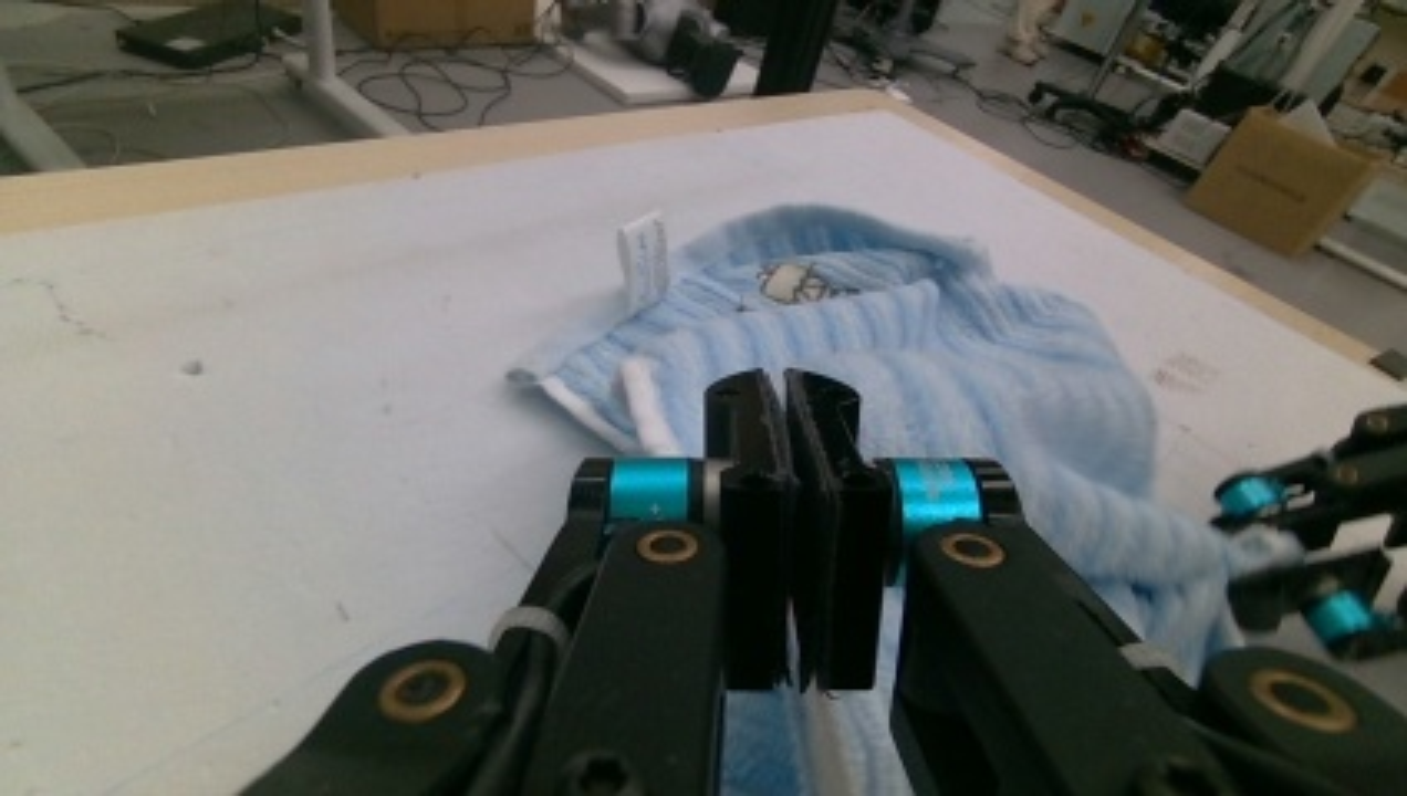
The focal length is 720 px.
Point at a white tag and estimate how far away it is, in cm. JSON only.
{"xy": [642, 243], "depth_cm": 26.3}
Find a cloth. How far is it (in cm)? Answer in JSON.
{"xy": [754, 320], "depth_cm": 26.0}
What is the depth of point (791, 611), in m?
0.09
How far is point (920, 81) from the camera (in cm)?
304.8
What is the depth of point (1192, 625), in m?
0.20
